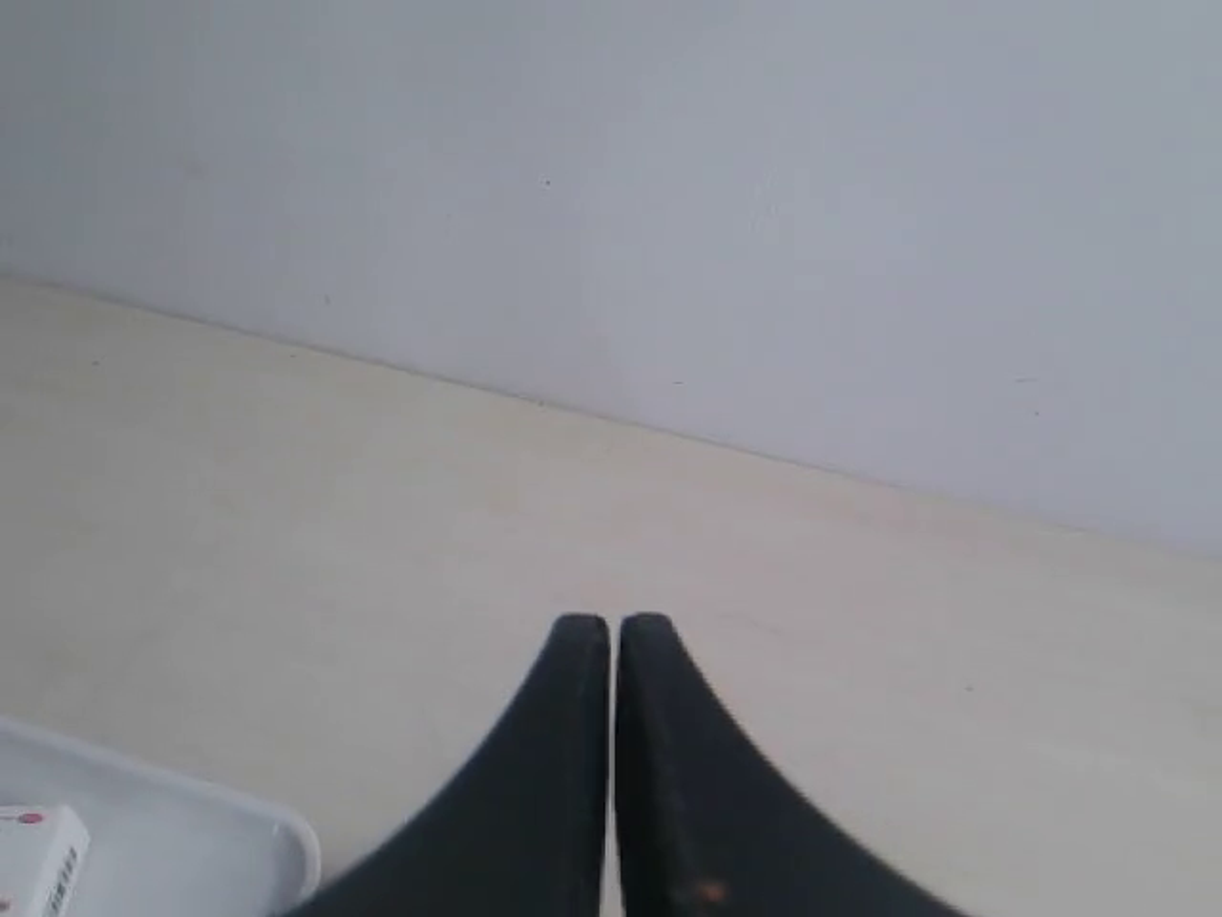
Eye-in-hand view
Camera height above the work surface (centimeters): 43
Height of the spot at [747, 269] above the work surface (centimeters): 15
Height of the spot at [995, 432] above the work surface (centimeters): 7
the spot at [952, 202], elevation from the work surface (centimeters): 21
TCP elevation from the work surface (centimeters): 33
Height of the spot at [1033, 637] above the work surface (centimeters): 0
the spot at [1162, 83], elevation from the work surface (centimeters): 29
